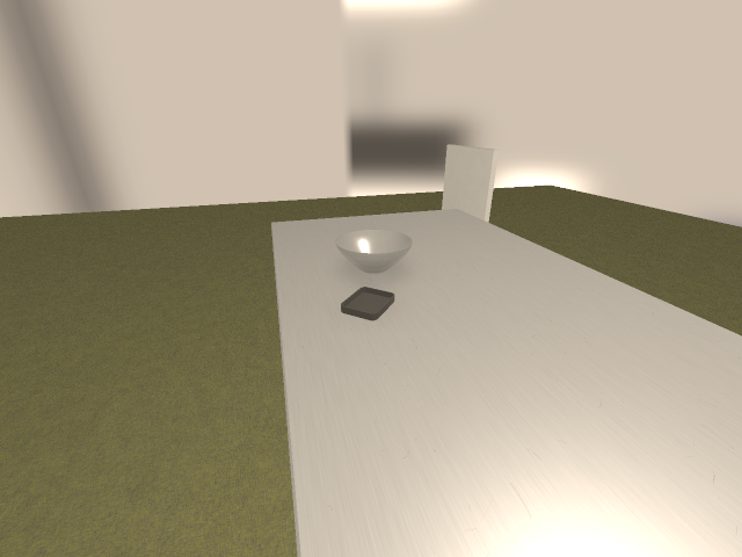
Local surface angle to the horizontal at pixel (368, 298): 2°
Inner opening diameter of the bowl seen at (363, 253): 12.2 cm
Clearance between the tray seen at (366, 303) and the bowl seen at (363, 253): 4.3 cm
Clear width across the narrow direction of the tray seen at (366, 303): 4.9 cm
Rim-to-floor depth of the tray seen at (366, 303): 0.8 cm
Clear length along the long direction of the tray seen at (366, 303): 6.1 cm
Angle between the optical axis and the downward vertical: 66°
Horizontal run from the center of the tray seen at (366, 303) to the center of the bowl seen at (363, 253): 12.9 cm
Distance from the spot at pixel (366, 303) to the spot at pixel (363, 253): 8.1 cm
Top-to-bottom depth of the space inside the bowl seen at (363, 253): 4.2 cm
